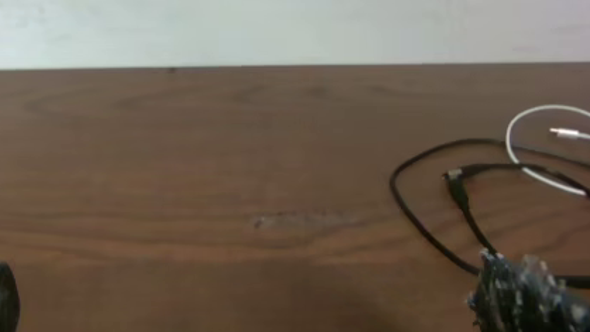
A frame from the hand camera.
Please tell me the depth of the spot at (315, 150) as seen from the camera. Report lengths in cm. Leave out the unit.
44.7

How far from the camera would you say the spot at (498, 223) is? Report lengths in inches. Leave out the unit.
14.8

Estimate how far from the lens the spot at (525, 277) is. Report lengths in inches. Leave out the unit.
3.5

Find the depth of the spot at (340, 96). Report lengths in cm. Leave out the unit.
54.4

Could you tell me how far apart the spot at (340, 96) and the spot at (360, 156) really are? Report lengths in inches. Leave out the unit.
4.8

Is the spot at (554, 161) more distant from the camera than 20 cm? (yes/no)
yes

